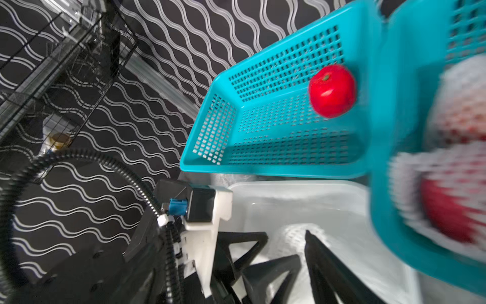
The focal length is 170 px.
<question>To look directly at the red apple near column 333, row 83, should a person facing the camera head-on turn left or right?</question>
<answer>Left</answer>
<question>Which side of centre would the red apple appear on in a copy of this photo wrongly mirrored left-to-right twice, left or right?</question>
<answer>Right</answer>
